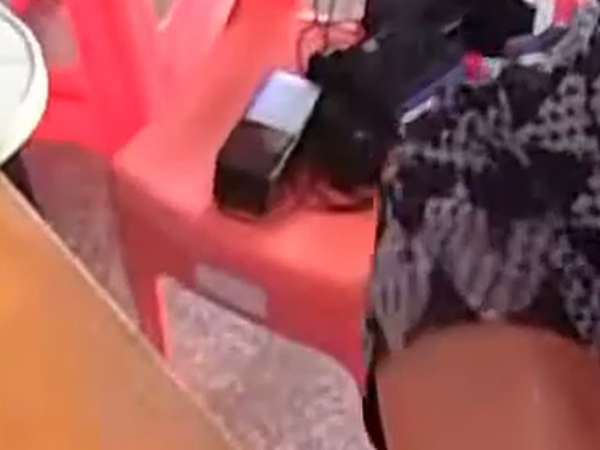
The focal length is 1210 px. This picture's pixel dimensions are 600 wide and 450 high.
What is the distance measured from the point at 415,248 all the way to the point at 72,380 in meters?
0.12

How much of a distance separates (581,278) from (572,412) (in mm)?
47

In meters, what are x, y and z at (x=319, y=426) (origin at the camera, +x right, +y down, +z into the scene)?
(0.020, 0.202, 1.220)

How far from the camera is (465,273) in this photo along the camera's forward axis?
0.30m

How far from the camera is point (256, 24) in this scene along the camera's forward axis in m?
1.17

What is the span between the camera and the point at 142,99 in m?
1.38

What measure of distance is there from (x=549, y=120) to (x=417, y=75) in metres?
0.72

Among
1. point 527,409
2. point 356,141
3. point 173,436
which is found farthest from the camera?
point 356,141

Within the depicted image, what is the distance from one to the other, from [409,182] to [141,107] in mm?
1079

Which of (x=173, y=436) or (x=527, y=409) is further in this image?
(x=173, y=436)

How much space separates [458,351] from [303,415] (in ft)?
3.15

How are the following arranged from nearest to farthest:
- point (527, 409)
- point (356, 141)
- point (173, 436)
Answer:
1. point (527, 409)
2. point (173, 436)
3. point (356, 141)

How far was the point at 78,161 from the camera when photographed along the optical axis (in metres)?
1.45

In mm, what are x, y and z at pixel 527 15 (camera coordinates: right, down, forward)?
(196, -181, 1036)

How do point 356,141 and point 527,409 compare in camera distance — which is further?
point 356,141

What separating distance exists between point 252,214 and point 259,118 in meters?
0.09

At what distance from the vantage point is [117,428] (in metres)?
0.35

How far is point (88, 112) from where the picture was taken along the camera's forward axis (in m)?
1.36

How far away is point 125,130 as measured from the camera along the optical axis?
1.39m

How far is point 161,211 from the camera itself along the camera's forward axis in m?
1.01

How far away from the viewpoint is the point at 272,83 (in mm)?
1027

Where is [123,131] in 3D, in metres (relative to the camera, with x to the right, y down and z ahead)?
(-0.203, -0.108, 1.391)
